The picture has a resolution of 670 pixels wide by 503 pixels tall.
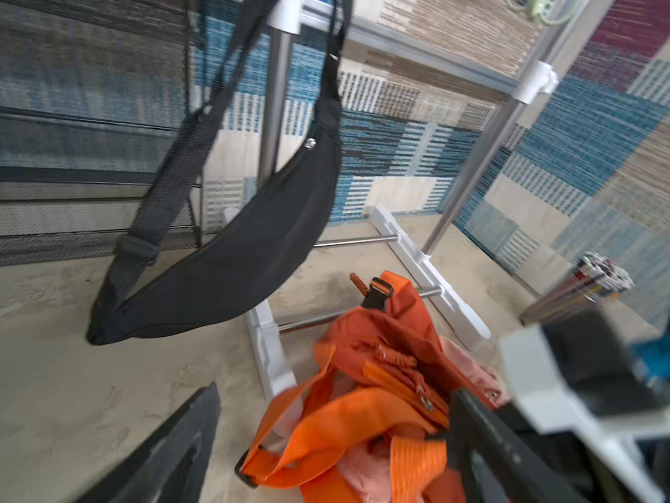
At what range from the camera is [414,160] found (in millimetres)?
758

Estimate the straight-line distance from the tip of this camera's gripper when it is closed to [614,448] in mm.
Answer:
125

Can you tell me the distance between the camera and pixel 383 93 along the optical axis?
57.7cm

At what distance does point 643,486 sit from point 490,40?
0.75m

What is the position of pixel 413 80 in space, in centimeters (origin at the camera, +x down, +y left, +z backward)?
(-34.0, -16.5, -58.8)

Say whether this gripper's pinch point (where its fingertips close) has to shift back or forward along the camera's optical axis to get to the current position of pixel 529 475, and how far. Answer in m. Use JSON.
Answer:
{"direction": "back", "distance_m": 0.030}

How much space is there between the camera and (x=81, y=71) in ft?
1.11

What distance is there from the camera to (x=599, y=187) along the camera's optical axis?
2.107ft

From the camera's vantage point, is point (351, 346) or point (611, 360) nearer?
point (611, 360)

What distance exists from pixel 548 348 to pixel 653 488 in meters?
0.08

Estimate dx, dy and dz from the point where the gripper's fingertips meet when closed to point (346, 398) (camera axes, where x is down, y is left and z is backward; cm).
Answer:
(8.9, -1.1, -18.8)

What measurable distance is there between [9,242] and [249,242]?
0.37m

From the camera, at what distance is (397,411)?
0.27 m

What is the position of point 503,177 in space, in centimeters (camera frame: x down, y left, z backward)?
(-20.4, -49.7, -82.1)

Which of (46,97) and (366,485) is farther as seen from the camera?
(46,97)

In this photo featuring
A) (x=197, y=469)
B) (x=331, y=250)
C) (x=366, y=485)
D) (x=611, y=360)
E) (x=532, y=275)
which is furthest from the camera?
(x=532, y=275)

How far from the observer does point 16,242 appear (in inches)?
15.77

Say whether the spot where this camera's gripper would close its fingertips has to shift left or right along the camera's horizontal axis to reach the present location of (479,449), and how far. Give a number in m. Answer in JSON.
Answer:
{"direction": "right", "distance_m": 0.043}

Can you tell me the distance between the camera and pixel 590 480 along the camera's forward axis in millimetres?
145

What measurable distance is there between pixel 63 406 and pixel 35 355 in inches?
3.07

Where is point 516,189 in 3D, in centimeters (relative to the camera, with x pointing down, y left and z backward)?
(-16.6, -51.8, -79.7)

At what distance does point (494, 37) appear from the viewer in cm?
61.4

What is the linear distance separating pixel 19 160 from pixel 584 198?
105.3cm

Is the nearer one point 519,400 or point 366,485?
point 519,400

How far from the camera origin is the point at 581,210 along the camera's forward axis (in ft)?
2.22

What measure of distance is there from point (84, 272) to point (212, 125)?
37.5cm

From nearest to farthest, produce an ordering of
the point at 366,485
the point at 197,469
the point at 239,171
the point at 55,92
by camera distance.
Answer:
the point at 197,469
the point at 366,485
the point at 55,92
the point at 239,171
